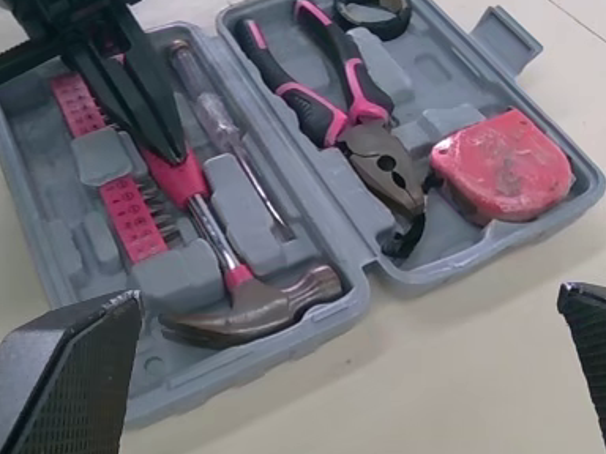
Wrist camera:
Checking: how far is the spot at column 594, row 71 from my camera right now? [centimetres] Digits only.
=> 37.5
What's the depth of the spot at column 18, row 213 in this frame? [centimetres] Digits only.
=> 27.2
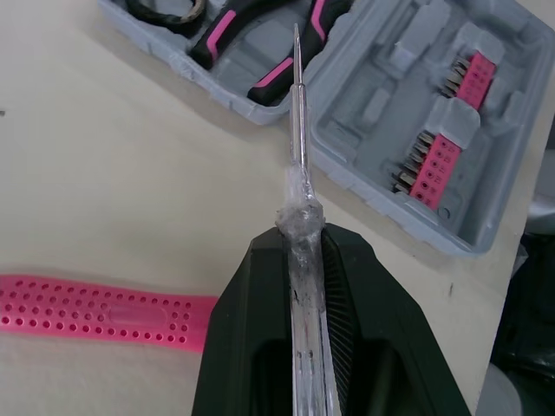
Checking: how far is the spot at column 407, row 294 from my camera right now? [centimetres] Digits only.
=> 6.7
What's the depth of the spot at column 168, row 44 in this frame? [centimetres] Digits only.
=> 17.1
